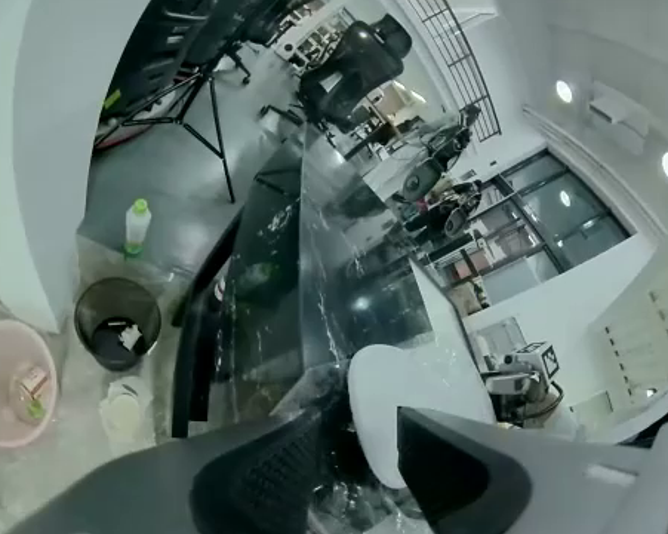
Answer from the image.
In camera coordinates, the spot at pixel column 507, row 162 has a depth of 15.2 ft.
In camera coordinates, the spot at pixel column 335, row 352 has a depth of 0.5 ft.
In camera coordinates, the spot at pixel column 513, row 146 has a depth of 15.1 ft.
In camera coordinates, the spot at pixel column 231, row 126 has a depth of 4.1 ft.
